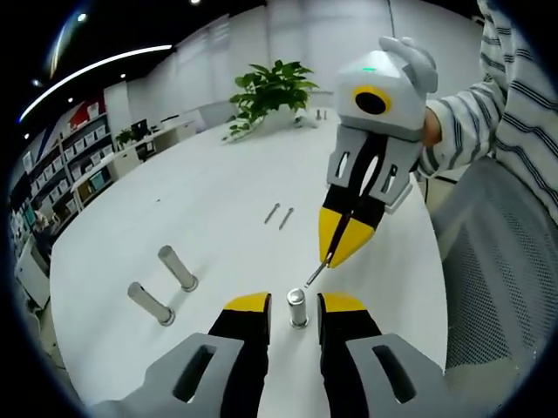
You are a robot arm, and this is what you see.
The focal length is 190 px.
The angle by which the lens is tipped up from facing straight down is 54°.
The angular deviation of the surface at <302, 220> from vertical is 90°.
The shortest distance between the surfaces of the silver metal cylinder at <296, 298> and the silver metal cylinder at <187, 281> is 121 millimetres.
